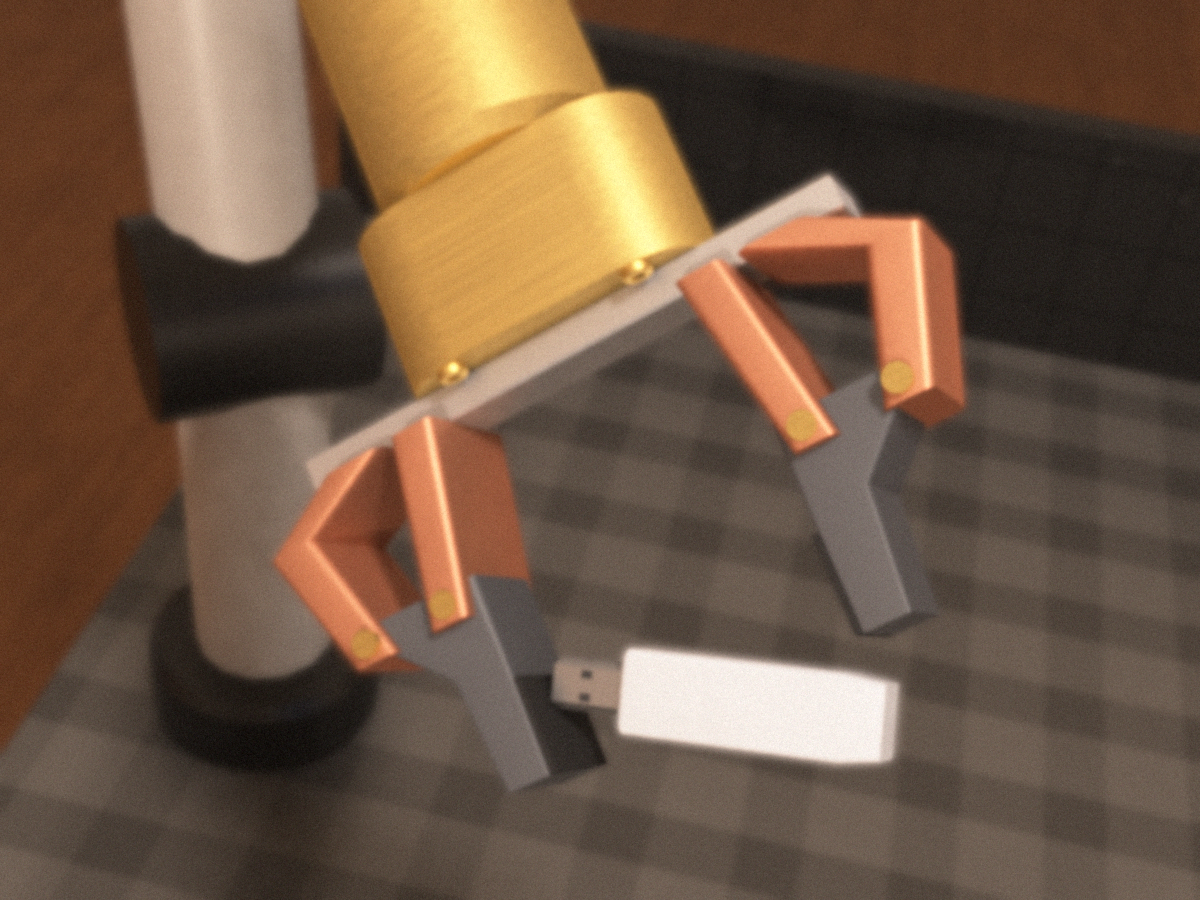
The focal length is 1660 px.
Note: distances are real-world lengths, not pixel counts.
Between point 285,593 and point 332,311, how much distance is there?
0.403 ft

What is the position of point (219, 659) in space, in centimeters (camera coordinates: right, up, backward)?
(-14.0, -7.7, -60.9)

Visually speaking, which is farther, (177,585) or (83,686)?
(177,585)

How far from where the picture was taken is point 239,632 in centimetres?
59.5

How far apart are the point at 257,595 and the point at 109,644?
0.113 m

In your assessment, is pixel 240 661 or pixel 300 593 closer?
pixel 300 593

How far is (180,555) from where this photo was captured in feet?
2.310

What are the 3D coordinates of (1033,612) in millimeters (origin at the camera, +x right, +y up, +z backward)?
(190, -71, -726)

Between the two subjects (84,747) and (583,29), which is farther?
(583,29)

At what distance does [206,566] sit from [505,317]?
35.5cm

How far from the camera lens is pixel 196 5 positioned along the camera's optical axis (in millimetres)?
474

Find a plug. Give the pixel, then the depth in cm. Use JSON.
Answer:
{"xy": [737, 703], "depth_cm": 24.3}

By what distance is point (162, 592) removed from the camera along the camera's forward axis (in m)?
0.687

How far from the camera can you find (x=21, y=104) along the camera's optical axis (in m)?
2.216

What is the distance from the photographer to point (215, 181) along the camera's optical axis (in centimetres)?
49.3

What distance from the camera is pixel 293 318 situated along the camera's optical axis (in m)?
0.507

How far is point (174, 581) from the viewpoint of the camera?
692mm

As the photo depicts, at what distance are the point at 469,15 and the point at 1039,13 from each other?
2.687 m
